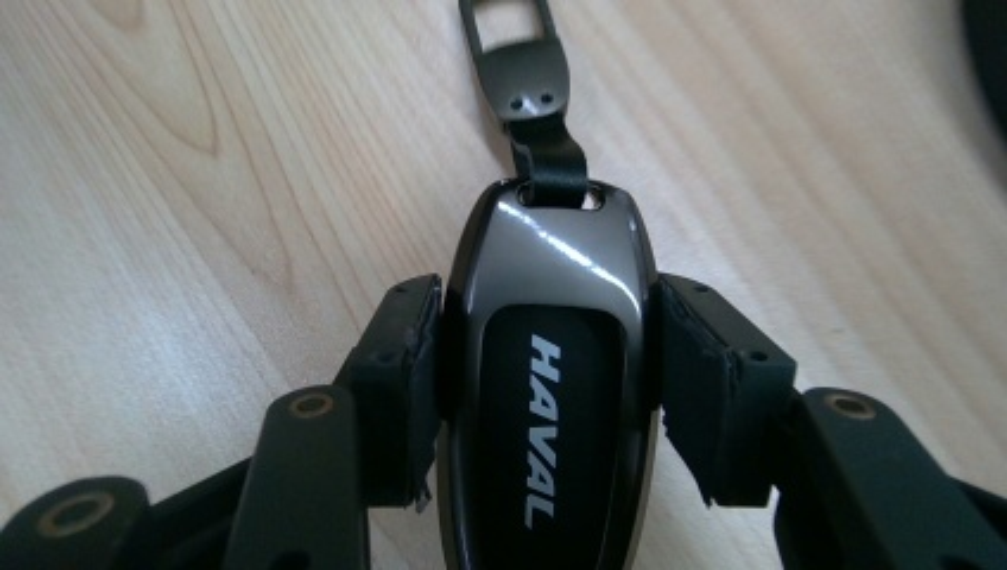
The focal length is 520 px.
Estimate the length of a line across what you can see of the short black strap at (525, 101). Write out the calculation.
Physical span ≈ 1.8 cm
Endpoints: (495, 112), (569, 87)
Span in pixels = √((569 − 495)² + (112 − 87)²) = 78 px
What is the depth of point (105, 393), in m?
0.12
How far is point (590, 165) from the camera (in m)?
0.13
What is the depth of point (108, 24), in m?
0.13
